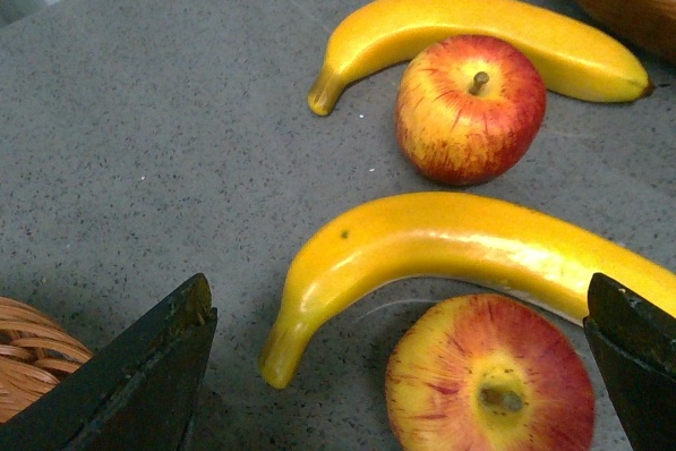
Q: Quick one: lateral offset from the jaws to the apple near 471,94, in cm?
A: 5 centimeters right.
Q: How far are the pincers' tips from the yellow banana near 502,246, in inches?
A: 4 inches.
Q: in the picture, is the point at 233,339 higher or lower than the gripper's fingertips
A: Lower.
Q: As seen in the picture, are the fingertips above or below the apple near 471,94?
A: Below.
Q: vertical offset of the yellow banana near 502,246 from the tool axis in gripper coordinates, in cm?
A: 5 centimeters down.
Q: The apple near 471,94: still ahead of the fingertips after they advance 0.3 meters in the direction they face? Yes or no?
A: No.
